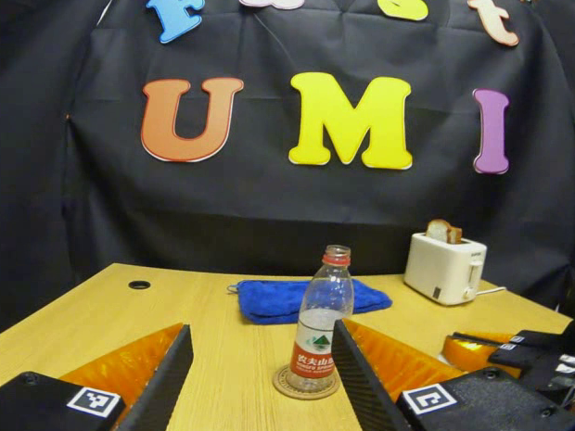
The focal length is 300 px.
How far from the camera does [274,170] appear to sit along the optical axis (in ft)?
2.468

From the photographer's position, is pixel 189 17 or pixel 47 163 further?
pixel 189 17

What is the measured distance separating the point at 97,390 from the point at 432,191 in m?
0.834

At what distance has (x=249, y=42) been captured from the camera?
0.746 metres

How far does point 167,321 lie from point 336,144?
617 millimetres

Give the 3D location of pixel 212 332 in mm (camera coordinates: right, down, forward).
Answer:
(-121, 224, 445)

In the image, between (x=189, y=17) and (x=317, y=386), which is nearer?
(x=317, y=386)

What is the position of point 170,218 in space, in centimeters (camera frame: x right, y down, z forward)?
(-31.5, 1.1, 74.6)

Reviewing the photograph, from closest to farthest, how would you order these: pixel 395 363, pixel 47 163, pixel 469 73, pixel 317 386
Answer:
pixel 395 363 < pixel 317 386 < pixel 47 163 < pixel 469 73

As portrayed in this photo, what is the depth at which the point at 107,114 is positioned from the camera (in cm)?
70.1

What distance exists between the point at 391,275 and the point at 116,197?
83.2 centimetres

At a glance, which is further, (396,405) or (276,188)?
(276,188)

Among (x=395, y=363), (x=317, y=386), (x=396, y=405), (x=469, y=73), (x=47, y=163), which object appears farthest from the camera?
(x=469, y=73)

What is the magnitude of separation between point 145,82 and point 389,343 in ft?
3.040

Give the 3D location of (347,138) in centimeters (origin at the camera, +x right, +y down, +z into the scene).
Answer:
(16.1, -23.0, 74.4)

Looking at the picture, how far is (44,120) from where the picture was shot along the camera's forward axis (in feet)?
1.901

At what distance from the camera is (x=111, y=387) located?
7.7cm

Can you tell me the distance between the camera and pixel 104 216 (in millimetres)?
736

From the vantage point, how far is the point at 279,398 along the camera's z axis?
29.3 centimetres

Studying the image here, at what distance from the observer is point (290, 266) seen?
784 millimetres

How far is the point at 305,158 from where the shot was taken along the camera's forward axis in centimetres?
75.2

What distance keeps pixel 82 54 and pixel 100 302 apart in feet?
2.860

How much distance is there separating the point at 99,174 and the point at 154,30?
0.581m
